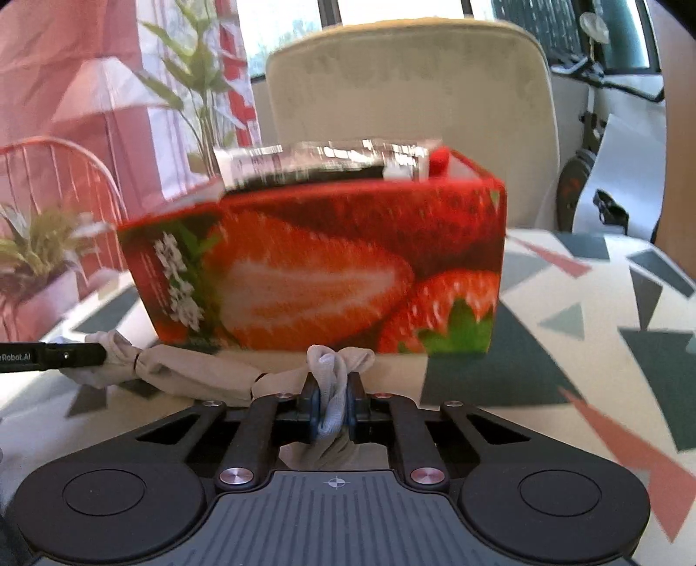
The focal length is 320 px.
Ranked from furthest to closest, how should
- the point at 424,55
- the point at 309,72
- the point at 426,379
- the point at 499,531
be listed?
the point at 309,72, the point at 424,55, the point at 426,379, the point at 499,531

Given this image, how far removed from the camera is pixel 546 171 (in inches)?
16.06

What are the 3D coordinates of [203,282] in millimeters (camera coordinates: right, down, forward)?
(-102, -17, 243)

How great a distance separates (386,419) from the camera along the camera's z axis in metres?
0.09

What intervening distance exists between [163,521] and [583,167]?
1578mm

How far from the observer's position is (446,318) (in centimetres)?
21.6

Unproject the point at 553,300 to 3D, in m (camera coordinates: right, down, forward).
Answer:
(0.221, -0.004, 0.270)

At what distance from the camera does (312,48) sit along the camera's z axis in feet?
1.08

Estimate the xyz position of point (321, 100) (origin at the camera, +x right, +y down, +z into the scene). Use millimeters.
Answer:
(-15, -287, 396)

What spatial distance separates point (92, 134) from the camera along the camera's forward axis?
40.8 cm

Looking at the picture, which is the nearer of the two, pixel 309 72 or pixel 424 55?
pixel 424 55

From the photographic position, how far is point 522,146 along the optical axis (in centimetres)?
37.4

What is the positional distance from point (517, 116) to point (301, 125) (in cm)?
32.0

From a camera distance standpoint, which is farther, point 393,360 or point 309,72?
point 309,72

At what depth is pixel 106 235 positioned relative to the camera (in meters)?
0.49

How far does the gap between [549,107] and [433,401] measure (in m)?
0.43

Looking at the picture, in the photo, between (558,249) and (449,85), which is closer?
(449,85)

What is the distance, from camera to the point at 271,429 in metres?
0.08

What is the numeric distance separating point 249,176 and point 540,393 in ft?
1.24

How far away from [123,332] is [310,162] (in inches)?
11.84

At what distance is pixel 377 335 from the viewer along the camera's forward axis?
0.774 ft

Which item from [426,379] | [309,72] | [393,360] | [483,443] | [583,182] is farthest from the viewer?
[583,182]

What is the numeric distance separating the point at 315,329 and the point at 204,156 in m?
0.66
